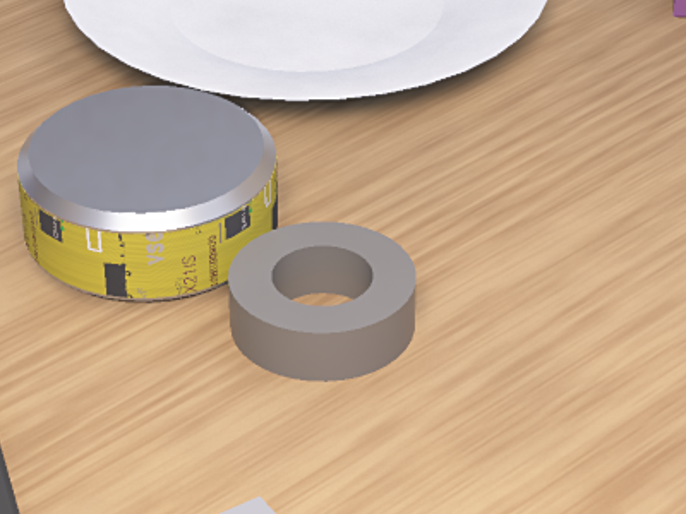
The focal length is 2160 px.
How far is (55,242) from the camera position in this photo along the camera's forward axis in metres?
0.693

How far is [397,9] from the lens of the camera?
33.33 inches

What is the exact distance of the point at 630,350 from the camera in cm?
67.9

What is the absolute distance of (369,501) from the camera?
0.623 meters

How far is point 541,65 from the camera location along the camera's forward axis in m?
0.820

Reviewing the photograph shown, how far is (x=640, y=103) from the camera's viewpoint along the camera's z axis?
0.798 metres

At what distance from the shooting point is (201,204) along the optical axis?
0.683 m
